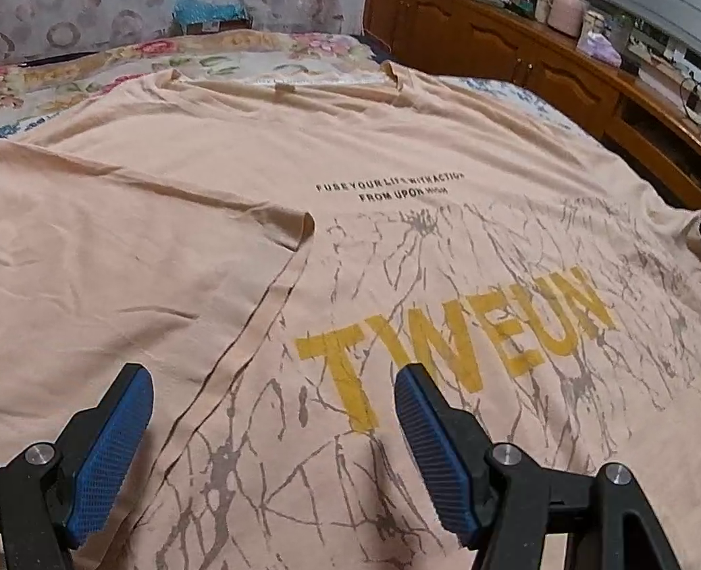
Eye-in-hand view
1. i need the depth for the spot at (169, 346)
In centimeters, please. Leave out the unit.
14.5
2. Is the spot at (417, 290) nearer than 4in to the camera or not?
no
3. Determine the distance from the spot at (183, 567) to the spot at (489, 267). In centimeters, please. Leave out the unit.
18.8
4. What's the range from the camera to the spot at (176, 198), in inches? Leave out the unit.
7.8
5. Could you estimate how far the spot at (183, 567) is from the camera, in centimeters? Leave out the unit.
9.6
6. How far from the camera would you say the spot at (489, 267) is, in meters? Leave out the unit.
0.209
